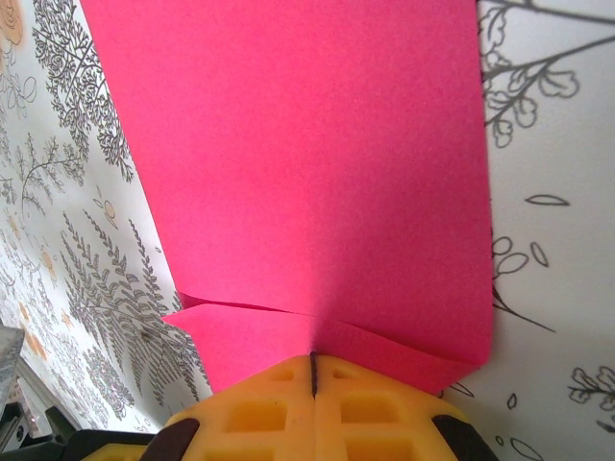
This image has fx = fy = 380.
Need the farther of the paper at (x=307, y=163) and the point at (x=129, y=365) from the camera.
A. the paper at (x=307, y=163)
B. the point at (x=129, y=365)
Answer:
B
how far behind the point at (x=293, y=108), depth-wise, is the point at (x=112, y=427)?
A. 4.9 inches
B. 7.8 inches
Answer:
B
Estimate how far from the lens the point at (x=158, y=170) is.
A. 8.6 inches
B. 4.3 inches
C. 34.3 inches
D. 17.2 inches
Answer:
B
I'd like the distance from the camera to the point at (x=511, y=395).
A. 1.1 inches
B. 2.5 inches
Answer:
B
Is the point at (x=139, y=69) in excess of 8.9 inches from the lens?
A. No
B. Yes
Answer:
A
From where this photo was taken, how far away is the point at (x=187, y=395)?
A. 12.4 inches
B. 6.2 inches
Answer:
B
